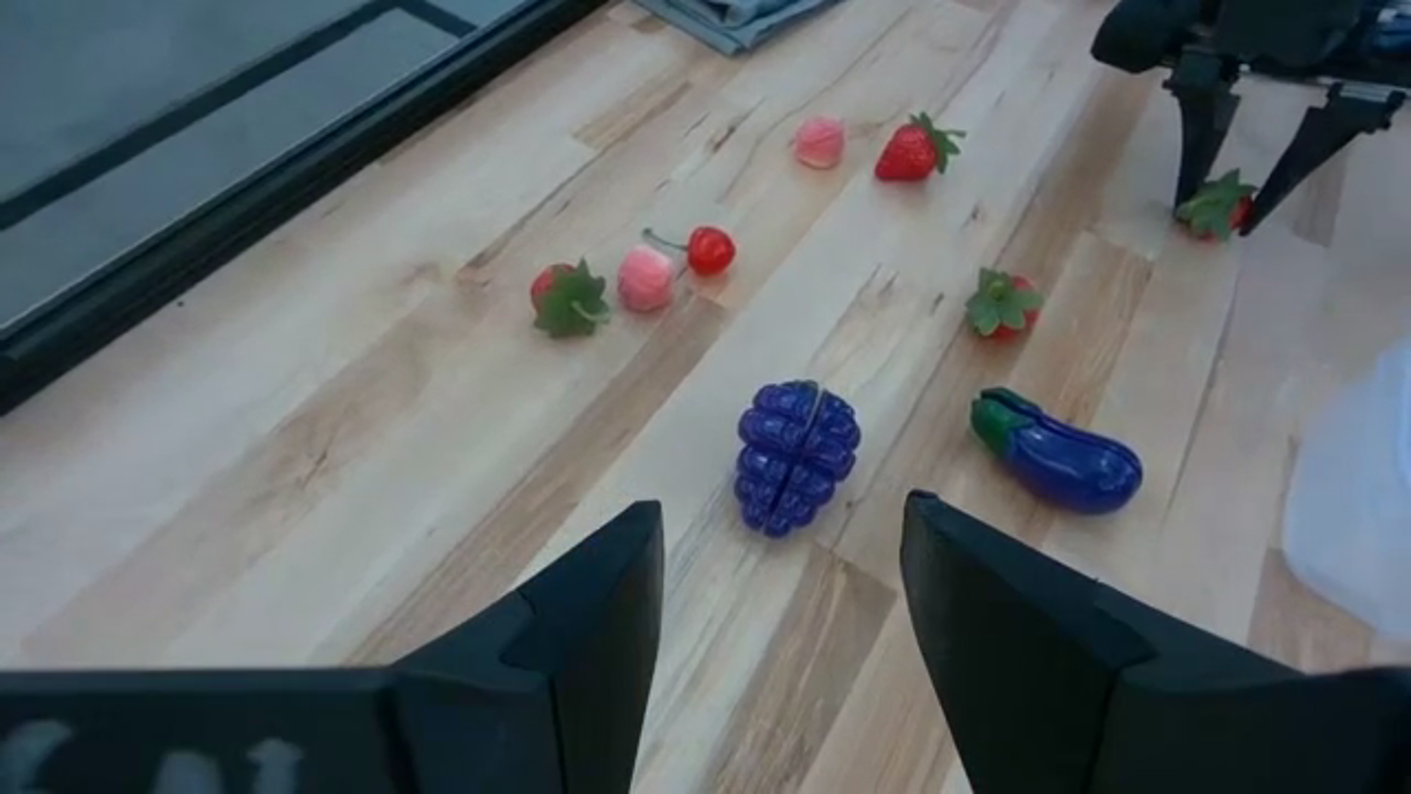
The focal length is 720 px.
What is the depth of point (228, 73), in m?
1.732
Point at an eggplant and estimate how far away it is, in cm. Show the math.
Pixel: (1081, 470)
Edges: (1034, 491), (1066, 423)
Size in the image = √((1066 - 1034)² + (491 - 423)²) = 75 px
Real size ≈ 3.2 cm
Distance from the camera = focal length × real size / size in the image = 720 × 3.2 / 75 = 30.7 cm
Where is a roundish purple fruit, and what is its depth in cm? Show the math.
Pixel: (801, 433)
Edges: (792, 529), (802, 382)
Size in the image = √((802 - 792)² + (529 - 382)²) = 147 px
Real size ≈ 5.9 cm
Distance from the camera = focal length × real size / size in the image = 720 × 5.9 / 147 = 28.9 cm
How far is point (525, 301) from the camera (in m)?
0.359
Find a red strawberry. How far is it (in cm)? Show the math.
Pixel: (918, 151)
Edges: (888, 139), (943, 167)
Size in the image = √((943 - 888)² + (167 - 139)²) = 62 px
Real size ≈ 3.7 cm
Distance from the camera = focal length × real size / size in the image = 720 × 3.7 / 62 = 43.0 cm
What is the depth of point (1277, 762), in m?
0.043
